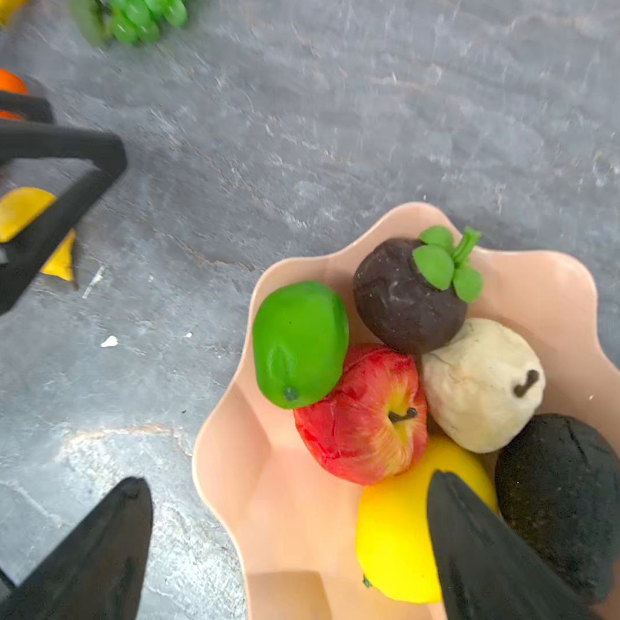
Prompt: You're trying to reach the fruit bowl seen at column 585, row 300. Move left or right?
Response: right

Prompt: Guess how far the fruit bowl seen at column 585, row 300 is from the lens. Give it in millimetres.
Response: 222

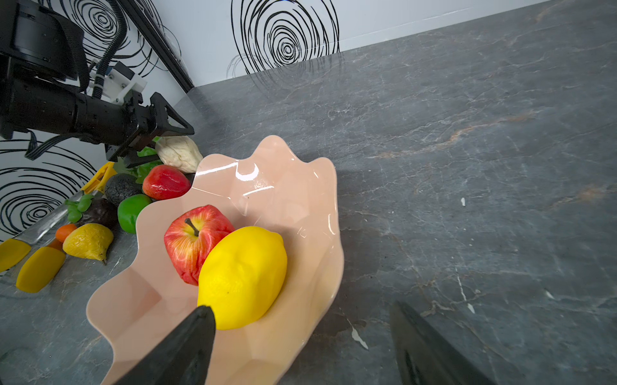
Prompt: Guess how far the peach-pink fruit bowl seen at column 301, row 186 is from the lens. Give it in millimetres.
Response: 238

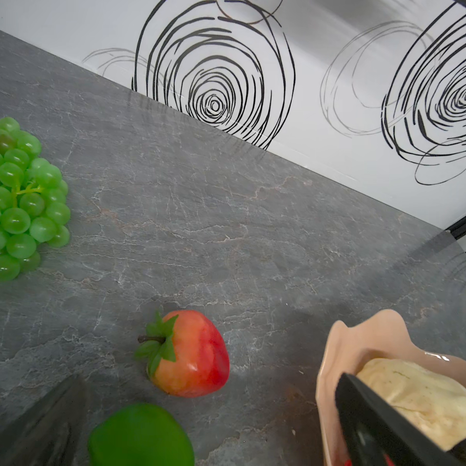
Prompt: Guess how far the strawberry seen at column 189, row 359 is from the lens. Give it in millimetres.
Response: 185

